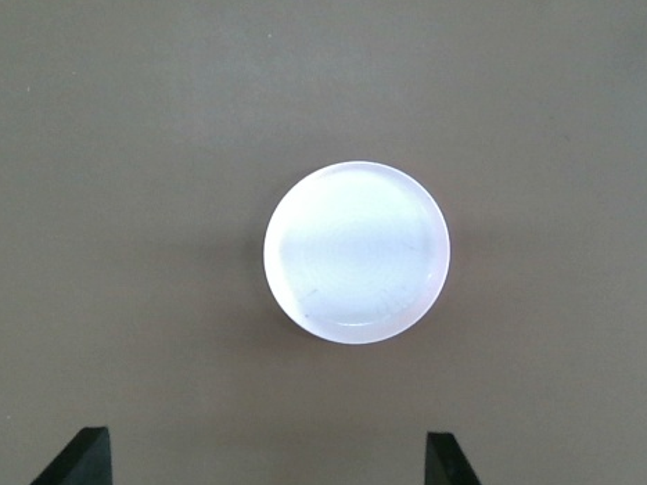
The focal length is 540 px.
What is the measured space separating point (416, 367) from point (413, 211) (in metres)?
0.17

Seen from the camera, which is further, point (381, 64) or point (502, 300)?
point (502, 300)

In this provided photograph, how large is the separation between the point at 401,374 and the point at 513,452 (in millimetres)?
158

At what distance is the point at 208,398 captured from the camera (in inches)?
22.63

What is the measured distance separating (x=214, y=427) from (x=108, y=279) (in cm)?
19.7

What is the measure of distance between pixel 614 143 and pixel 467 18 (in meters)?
0.19

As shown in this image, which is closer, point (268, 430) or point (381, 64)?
point (381, 64)

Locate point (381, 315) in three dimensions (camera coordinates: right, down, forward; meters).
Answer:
(0.060, 0.076, 0.559)

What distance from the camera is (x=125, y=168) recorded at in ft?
1.74

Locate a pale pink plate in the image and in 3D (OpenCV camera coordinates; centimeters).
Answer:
[358,252], at (3.5, 1.1, 54.9)

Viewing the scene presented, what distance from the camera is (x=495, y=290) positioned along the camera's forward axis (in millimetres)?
565

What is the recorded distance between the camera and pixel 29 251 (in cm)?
54.1

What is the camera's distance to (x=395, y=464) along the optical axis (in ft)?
1.95

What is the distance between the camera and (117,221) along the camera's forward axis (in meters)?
0.54

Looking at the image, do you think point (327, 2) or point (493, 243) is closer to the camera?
point (327, 2)

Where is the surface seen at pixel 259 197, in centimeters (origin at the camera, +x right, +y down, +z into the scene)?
(-6.4, -4.5, 54.0)

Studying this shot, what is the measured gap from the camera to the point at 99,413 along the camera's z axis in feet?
1.88

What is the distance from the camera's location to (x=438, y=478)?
133 mm
